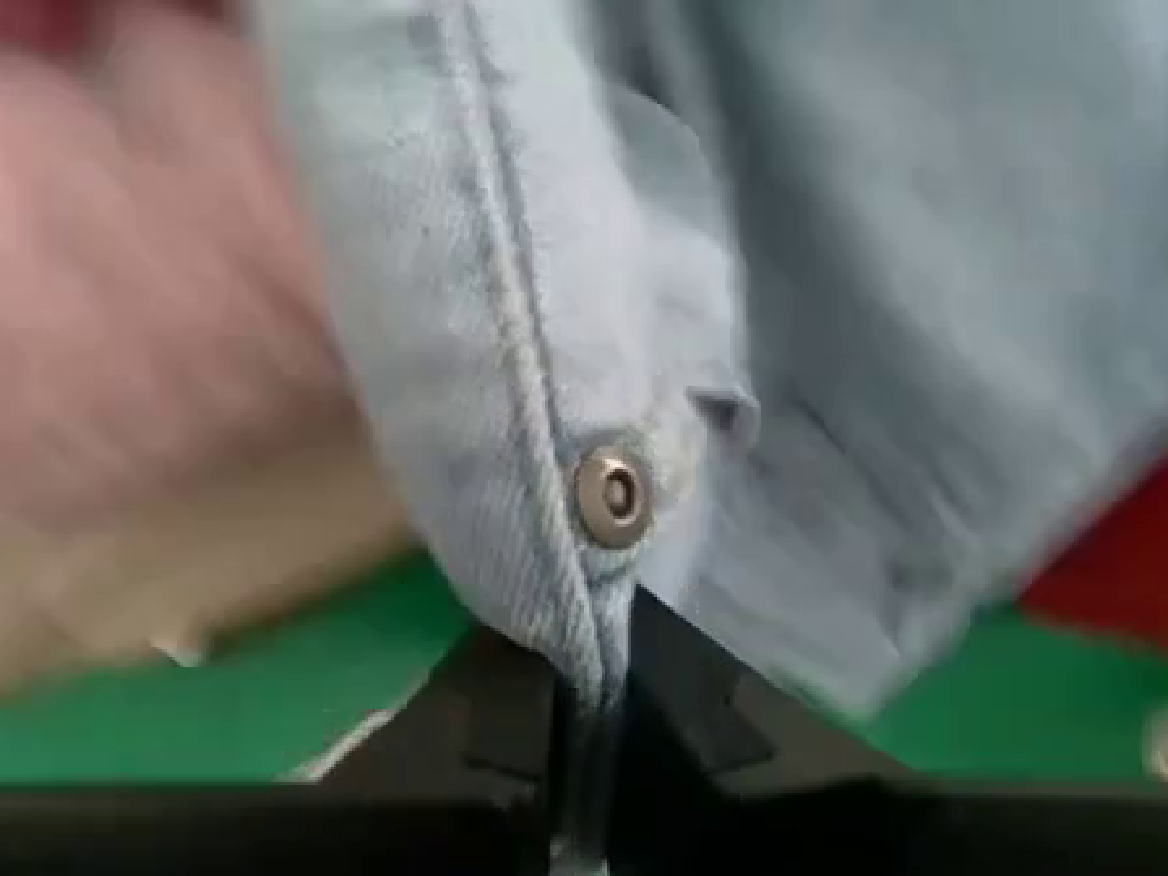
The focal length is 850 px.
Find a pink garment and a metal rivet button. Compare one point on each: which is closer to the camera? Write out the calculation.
Pink garment: at (6, 230), depth ≈ 20.2 cm
Metal rivet button: at (613, 509), depth ≈ 8.4 cm
Depths: 8.4 < 20.2
Answer: metal rivet button
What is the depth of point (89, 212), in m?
0.210
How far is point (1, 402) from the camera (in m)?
0.215
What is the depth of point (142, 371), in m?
0.221
